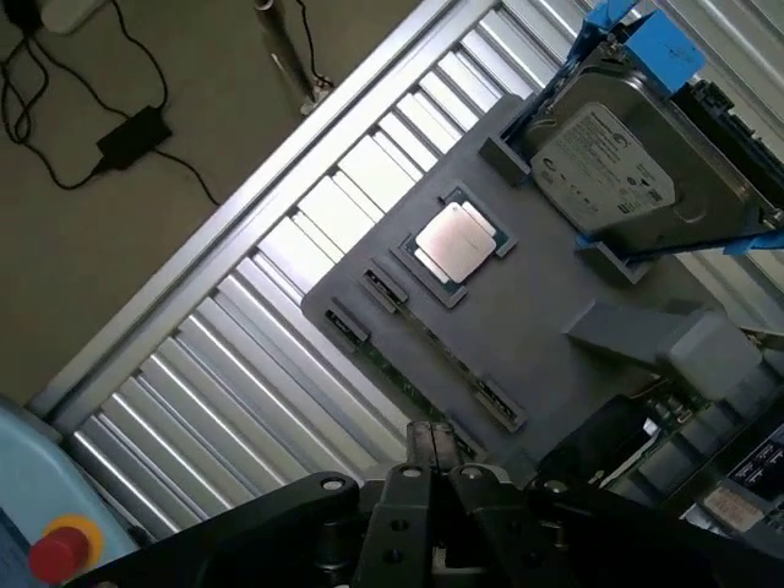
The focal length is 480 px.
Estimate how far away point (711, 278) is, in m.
0.33
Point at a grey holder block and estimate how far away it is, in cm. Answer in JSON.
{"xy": [540, 305], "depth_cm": 32.6}
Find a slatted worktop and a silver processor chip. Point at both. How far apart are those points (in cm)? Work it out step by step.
Slatted worktop: at (245, 331), depth ≈ 34.0 cm
Silver processor chip: at (457, 240), depth ≈ 31.2 cm
Offset in the image plane ≈ 15.8 cm
Depth offset = 34.0 - 31.2 = 2.8 cm
Straight-line distance = √(offset in the image plane² + depth offset²) = √(15.8² + 2.8²) = 16.0 cm
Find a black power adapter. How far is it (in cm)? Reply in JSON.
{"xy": [134, 136], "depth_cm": 117.2}
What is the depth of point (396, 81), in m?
0.33
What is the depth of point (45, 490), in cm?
30.0
